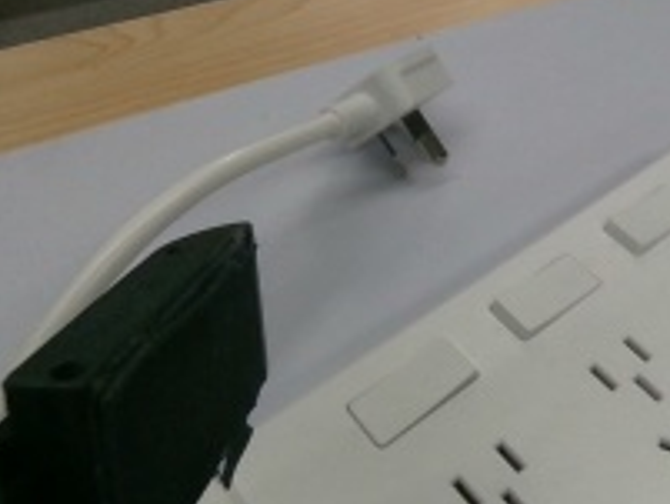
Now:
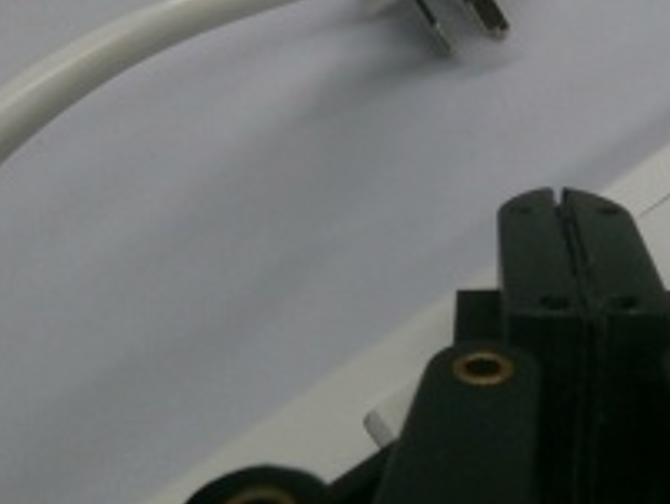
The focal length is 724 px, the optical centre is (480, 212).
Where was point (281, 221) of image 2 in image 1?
[289, 295]
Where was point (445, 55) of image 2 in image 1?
[402, 176]
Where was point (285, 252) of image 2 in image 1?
[291, 315]
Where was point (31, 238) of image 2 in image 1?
hidden
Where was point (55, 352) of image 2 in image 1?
hidden
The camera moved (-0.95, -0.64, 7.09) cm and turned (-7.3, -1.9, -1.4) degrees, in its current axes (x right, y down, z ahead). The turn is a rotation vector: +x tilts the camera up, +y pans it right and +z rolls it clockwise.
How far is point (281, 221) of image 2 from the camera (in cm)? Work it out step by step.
Same point in image 1: (289, 295)
Lens distortion: small
With the camera's turn undone = (289, 295) rotated by (7.3, 1.9, 1.4) degrees = (315, 198)
Disparity in x = 315 − 281 = 34 px
Pixels from centre = 315 − 480 = -165 px
Depth = (focal length × move right − pixels from centre × move ahead) ÷ disparity = (724 × (-0.95) − (-165) × 7.09) ÷ 34 = (-687.8 − (-1169.85)) ÷ 34 = 482.05 ÷ 34 = 14.2 cm
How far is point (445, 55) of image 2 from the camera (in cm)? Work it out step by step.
Same point in image 1: (402, 176)
Lens distortion: small
With the camera's turn undone = (402, 176) rotated by (7.3, 1.9, 1.4) degrees = (427, 81)
Disparity in y = 81 − 55 = 26 px
Pixels from centre = 81 − 212 = -131 px
Depth = (focal length × move down − pixels from centre × move ahead) ÷ disparity = (724 × (-0.64) − (-131) × 7.09) ÷ 26 = (-463.36 − (-928.79)) ÷ 26 = 465.43 ÷ 26 = 17.9 cm
